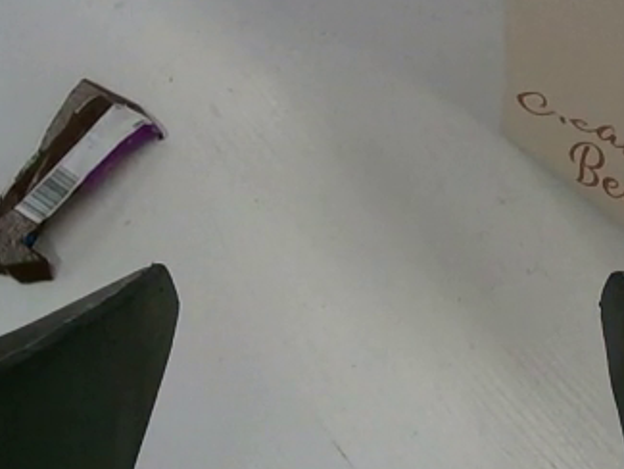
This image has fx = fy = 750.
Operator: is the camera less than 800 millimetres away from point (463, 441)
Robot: Yes
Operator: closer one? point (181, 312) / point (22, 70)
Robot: Point (181, 312)
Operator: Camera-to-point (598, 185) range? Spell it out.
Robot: Three hundred fifty-nine millimetres
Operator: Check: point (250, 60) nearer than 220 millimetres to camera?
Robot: No
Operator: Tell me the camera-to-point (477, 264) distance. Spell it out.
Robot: Three hundred seventy-nine millimetres
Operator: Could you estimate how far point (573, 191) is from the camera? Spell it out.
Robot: Three hundred eighty-one millimetres
